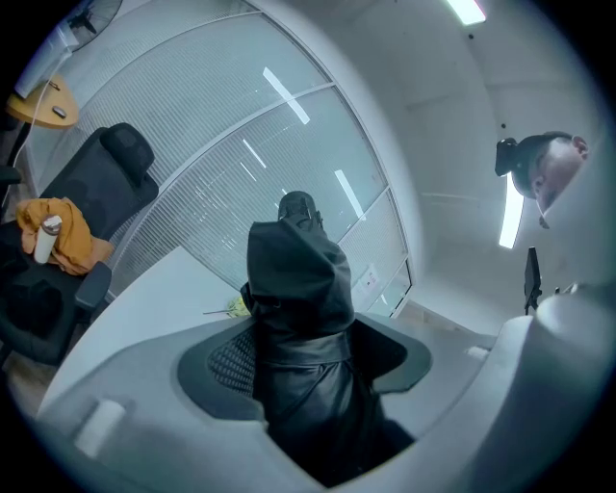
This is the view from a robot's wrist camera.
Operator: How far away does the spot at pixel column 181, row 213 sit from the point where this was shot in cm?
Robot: Approximately 66 cm.
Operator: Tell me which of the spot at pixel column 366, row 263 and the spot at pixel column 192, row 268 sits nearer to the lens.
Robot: the spot at pixel column 192, row 268
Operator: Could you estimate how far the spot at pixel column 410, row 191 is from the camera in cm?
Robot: About 165 cm from the camera.
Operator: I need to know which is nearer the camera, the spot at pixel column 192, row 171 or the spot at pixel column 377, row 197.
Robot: The spot at pixel column 192, row 171 is the nearer one.
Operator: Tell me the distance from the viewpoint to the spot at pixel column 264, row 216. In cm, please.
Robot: About 89 cm from the camera.
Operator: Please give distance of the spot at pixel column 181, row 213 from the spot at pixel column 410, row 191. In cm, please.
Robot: Close to 239 cm.
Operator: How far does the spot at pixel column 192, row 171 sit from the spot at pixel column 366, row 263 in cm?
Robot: Straight line: 164 cm.
